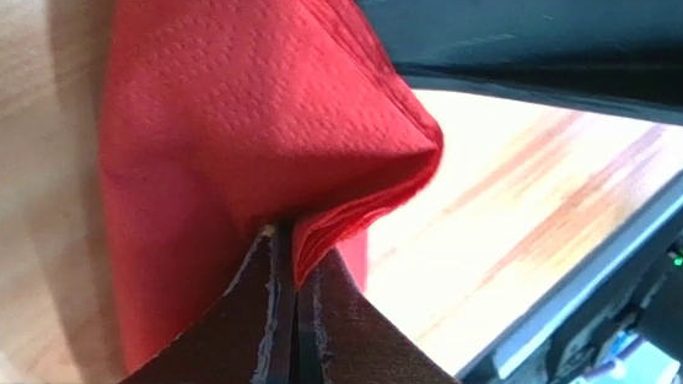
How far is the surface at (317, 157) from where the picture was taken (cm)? Approximately 11.9 cm
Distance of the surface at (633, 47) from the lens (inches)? Approximately 5.2 in
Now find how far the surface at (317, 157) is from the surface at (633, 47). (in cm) Approximately 5.7 cm
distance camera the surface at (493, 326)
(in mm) Approximately 356 mm
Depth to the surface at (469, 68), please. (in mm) Approximately 134 mm
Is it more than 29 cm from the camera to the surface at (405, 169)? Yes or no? No
